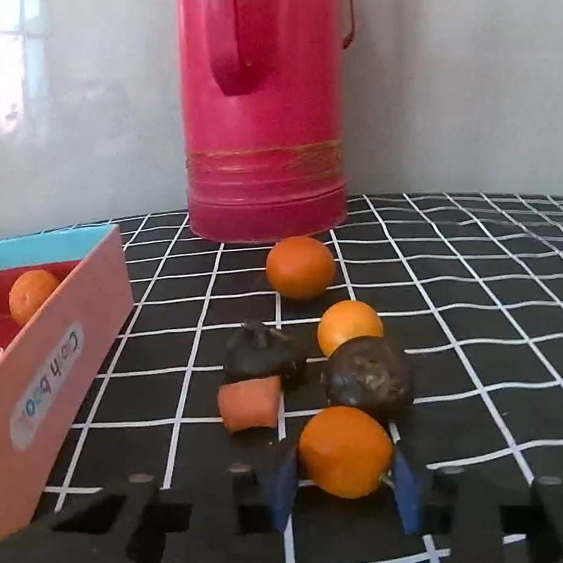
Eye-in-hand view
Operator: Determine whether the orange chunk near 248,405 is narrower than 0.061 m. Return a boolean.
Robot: True
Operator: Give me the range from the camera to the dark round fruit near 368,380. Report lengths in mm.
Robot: 178 mm.
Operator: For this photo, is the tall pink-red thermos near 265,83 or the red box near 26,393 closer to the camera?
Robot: The red box.
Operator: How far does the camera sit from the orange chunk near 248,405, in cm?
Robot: 17.6 cm.
